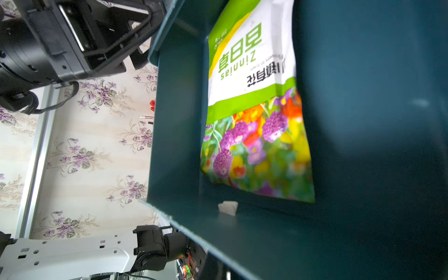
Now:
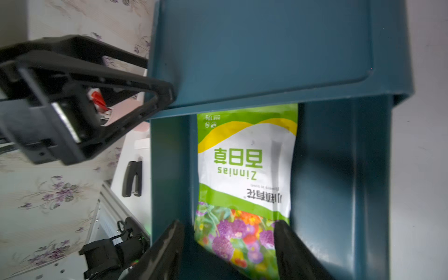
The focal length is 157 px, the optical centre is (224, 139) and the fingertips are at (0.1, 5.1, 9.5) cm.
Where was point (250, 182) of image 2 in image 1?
[250, 67]
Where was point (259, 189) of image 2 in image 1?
[259, 69]
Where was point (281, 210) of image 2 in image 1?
[286, 77]
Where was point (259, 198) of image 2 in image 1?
[260, 79]
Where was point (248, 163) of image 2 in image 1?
[247, 47]
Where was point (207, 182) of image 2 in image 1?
[212, 100]
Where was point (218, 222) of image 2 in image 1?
[221, 137]
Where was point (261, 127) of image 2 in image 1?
[260, 3]
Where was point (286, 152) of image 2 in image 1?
[288, 6]
